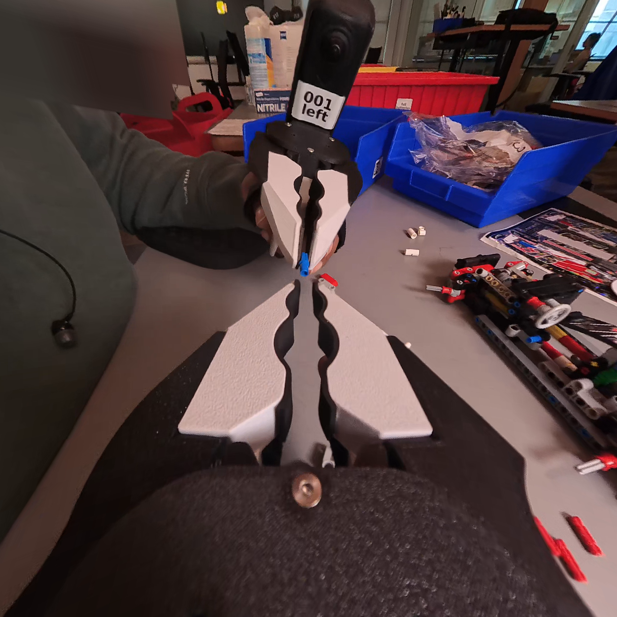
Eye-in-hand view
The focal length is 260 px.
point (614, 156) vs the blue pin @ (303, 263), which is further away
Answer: Point (614, 156).
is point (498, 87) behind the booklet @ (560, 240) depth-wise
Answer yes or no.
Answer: Yes.
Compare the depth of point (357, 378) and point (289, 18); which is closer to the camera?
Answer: Point (357, 378).
